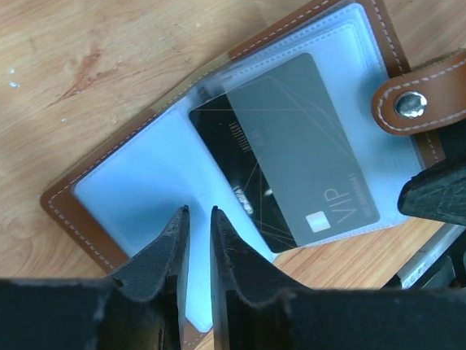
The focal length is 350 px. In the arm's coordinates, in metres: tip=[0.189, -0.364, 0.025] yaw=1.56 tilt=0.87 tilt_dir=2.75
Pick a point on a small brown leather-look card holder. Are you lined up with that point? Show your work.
Small brown leather-look card holder: at (155, 169)
Going straight down, the gripper lands at: (187, 209)
Error right in the picture: about -0.019 m
Error up in the picture: about 0.020 m
Picture right, in the arm's axes = (cos(yaw), sin(yaw)) = (cos(1.56), sin(1.56)) = (0.011, 1.000)
Picture up, in the arm's axes = (-sin(yaw), cos(yaw)) = (-1.000, 0.011)
Move = error right * picture right + error up * picture up = -0.019 * (0.011, 1.000) + 0.020 * (-1.000, 0.011) = (-0.020, -0.019) m
New position = tip + move = (0.189, -0.364) + (-0.020, -0.019) = (0.169, -0.383) m
Length of the move = sqrt((-0.020)^2 + (-0.019)^2) = 0.028 m
Lined up (within 0.02 m)? 0.028 >= 0.02, so no
